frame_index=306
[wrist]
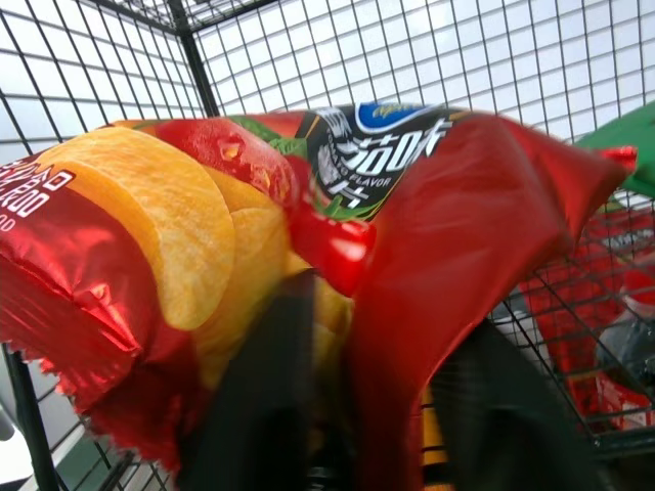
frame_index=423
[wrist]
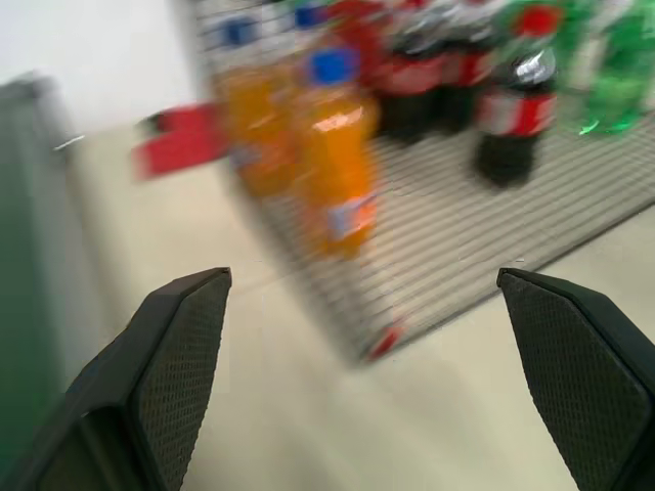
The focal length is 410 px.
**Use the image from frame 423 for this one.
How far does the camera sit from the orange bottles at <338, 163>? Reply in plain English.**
Around 276 mm.

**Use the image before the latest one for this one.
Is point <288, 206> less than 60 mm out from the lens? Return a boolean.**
False

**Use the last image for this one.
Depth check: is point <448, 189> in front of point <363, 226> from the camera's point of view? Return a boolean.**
False

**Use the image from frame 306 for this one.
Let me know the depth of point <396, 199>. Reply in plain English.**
Estimated at 107 mm.

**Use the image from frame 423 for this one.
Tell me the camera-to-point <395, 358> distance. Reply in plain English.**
Looks like 270 mm.

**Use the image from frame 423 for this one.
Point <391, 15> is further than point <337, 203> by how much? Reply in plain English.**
Around 101 mm, I think.

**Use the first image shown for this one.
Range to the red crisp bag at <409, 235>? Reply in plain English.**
It's roughly 89 mm from the lens.

